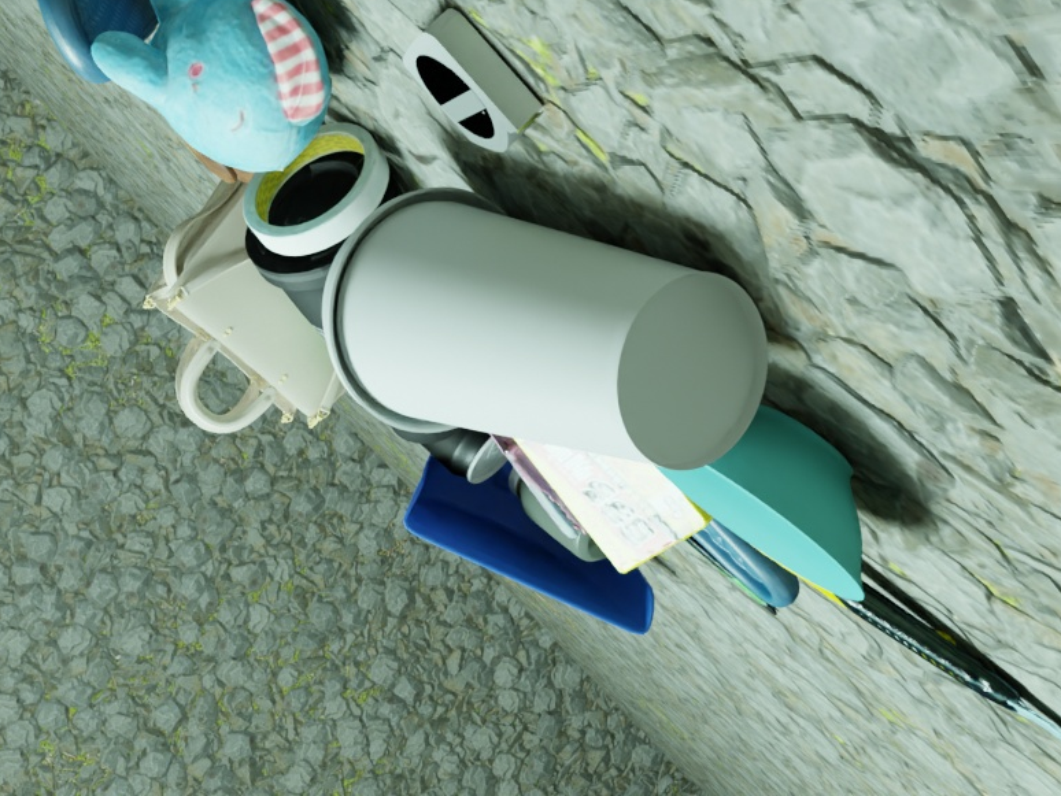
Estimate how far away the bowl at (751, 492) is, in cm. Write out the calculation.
Edge pixels: (665, 469), (859, 601)
Real size across the view ≈ 10.9 cm
Size in the image = √((859 − 665)² + (601 − 469)²) = 235 px
Focal length ≈ 1260 px
Distance = focal length × real size ÷ size in the image = 1260 × 10.9 ÷ 235 = 58.4 cm
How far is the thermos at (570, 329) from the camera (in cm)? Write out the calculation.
Edge pixels: (324, 295), (767, 359)
Real size across the view ≈ 21.3 cm
Size in the image = √((767 − 324)² + (359 − 295)²) = 448 px
Distance = focal length × real size ÷ size in the image = 1260 × 21.3 ÷ 448 = 59.9 cm
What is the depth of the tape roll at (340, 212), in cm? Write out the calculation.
Edge pixels: (257, 239), (380, 149)
Real size across the view ≈ 9.4 cm
Size in the image = √((380 − 257)² + (239 − 149)²) = 152 px
Distance = focal length × real size ÷ size in the image = 1260 × 9.4 ÷ 152 = 77.9 cm
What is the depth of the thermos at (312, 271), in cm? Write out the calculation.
Edge pixels: (388, 161), (388, 425)
Real size across the view ≈ 18.0 cm
Size in the image = 425 − 161 = 264 px
Distance = focal length × real size ÷ size in the image = 1260 × 18.0 ÷ 264 = 85.9 cm
